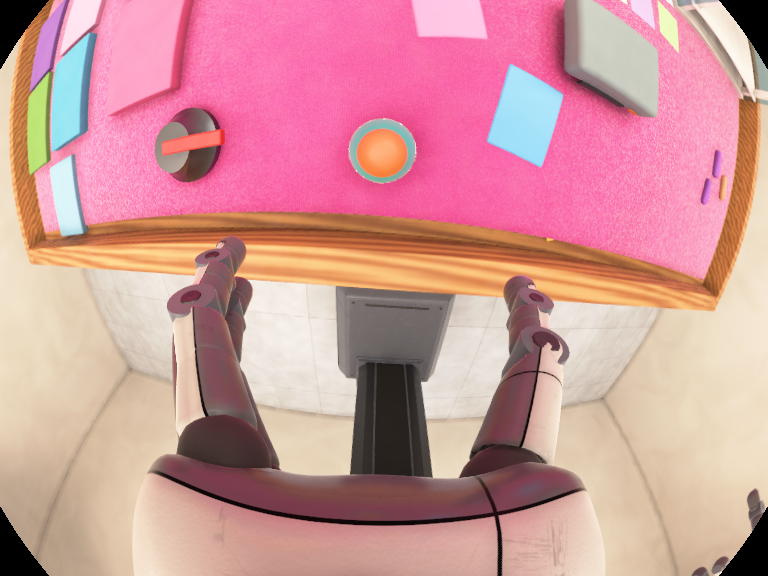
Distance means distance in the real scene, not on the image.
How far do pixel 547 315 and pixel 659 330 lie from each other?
2604 millimetres

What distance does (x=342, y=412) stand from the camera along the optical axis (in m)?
1.796

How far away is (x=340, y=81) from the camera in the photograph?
243 millimetres

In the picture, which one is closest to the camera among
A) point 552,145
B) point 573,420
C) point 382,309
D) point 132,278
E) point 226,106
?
point 226,106

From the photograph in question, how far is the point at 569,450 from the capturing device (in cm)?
150.0

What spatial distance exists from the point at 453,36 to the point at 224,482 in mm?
388

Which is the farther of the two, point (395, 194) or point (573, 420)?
point (573, 420)

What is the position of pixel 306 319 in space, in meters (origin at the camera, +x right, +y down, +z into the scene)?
(-0.408, 0.166, 1.355)

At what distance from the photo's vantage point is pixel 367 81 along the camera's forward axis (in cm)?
24.4

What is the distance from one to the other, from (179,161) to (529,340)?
1.268 ft

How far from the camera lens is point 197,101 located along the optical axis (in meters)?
0.235

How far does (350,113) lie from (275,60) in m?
0.126

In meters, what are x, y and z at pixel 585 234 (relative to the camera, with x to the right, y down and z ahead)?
(0.323, -0.086, 0.336)

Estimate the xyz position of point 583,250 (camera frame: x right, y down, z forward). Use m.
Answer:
(0.334, -0.063, 0.356)

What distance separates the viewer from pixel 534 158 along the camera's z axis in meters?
0.283

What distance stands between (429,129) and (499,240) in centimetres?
18.1

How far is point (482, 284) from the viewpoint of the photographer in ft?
1.043

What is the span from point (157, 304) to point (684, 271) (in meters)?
2.473

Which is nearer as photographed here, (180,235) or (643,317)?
(180,235)

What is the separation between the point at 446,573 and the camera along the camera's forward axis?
0.052 ft

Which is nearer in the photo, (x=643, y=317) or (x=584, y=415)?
(x=643, y=317)

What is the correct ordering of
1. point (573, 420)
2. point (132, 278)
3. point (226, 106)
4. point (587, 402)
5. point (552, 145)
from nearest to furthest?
1. point (226, 106)
2. point (552, 145)
3. point (132, 278)
4. point (573, 420)
5. point (587, 402)

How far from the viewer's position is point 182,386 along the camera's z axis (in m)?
0.043
